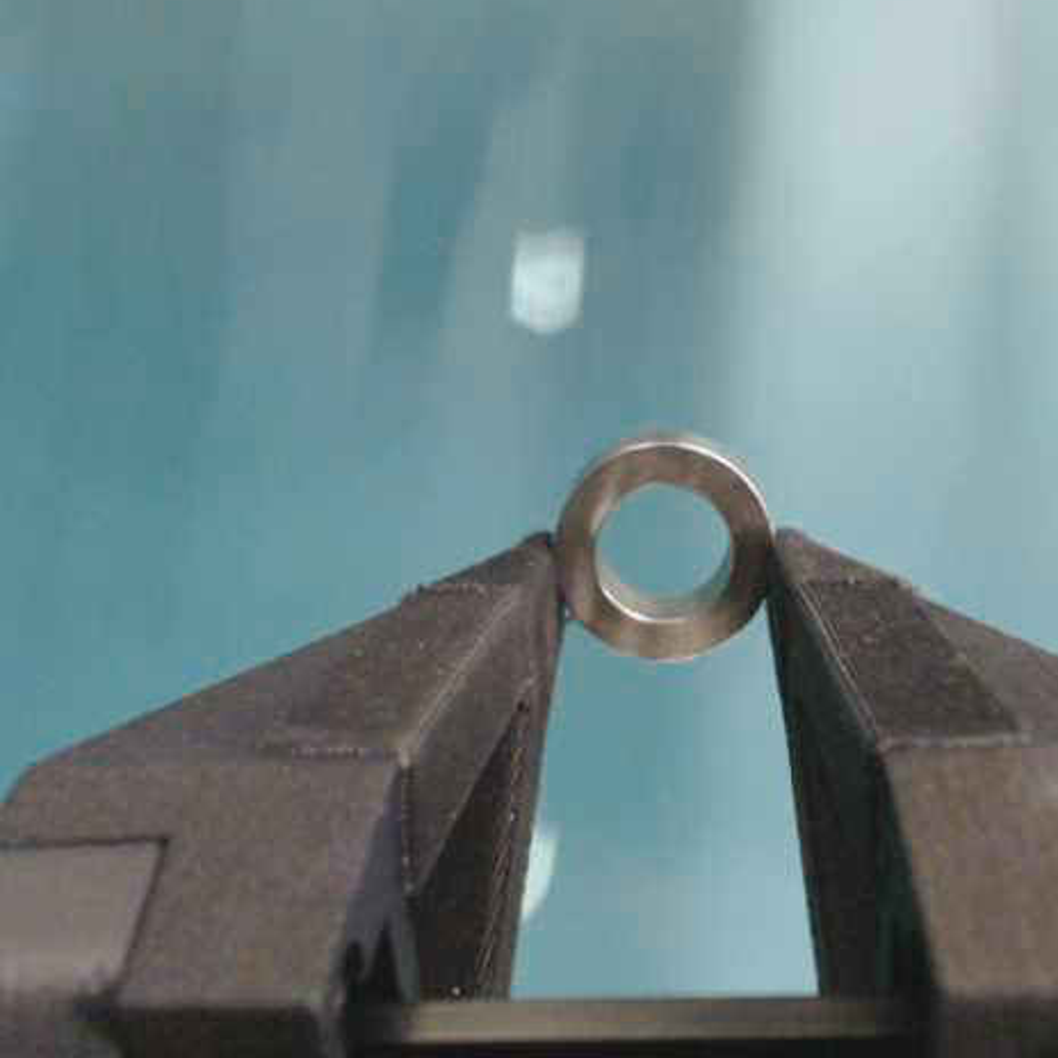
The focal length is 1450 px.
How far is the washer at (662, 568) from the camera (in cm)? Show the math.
Real span ~ 2.5 cm
Endpoints: (662, 436), (662, 660)
Span in the image = 660 - 436 = 224 px
Distance = focal length * real span / span in the image = 1450 * 2.5 / 224 = 16.2 cm
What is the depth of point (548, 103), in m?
0.260
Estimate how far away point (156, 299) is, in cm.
23.9
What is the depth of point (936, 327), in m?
0.259
